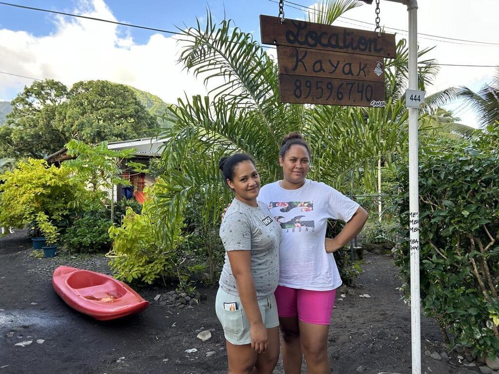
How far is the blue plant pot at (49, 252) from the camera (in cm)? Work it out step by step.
Endpoints: (43, 251), (56, 251)
Real size ≈ 31.1 cm
Size in the image = 56 − 43 = 13 px
Focal length ≈ 370 px
Depth = focal length × real size ÷ size in the image = 370 × 31.1 ÷ 13 = 885.2 cm
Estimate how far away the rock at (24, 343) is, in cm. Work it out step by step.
Endpoints: (14, 345), (32, 340)
Real size ≈ 20.0 cm
Size in the image = √((32 − 14)² + (345 − 340)²) = 19 px
Depth = focal length × real size ÷ size in the image = 370 × 20.0 ÷ 19 = 389.5 cm
